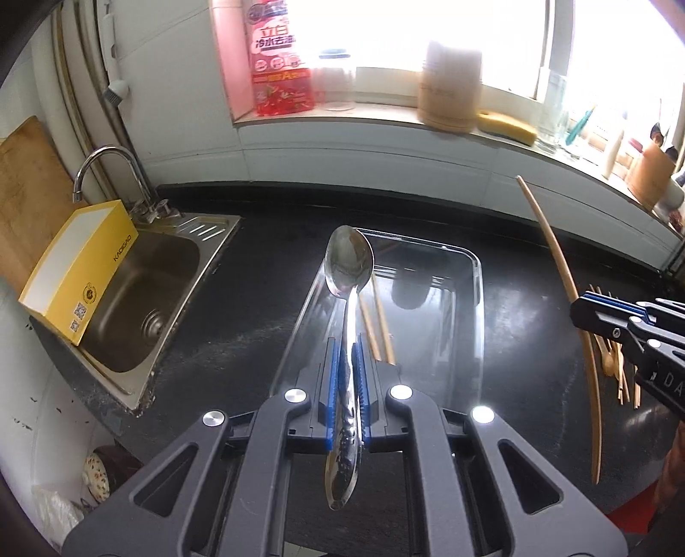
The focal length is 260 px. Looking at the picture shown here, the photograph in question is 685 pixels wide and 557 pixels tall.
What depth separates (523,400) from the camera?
0.25 meters

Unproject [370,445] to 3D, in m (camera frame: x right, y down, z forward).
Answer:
(0.008, 0.049, 0.065)

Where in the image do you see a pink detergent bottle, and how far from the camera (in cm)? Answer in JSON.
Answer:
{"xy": [278, 64], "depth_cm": 30.2}

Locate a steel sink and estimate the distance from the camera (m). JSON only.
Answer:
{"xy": [141, 279], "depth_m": 0.396}

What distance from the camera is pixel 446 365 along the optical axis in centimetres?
29.0

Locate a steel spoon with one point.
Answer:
(349, 266)

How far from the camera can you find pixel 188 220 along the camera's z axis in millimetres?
476

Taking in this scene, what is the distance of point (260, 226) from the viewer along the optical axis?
0.46 meters

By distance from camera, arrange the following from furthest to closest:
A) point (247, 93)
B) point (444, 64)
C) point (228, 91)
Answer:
point (247, 93) > point (228, 91) > point (444, 64)

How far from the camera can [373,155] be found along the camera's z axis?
395 mm

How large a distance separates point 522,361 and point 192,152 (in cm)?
70.1

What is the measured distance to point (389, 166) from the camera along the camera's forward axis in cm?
40.5

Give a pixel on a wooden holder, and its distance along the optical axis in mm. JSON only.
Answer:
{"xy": [450, 86], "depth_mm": 263}

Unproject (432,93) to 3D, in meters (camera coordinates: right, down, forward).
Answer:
(0.124, -0.256, 0.284)

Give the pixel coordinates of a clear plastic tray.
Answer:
[478,300]

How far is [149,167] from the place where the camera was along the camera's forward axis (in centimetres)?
49.8

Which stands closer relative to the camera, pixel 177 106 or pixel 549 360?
pixel 549 360

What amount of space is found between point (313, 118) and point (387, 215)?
21.5cm

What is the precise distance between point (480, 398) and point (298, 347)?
0.22m

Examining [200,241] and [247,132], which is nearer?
[247,132]

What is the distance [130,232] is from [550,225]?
0.88m

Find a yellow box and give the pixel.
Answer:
(81, 266)

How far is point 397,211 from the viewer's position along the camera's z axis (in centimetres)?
45.5
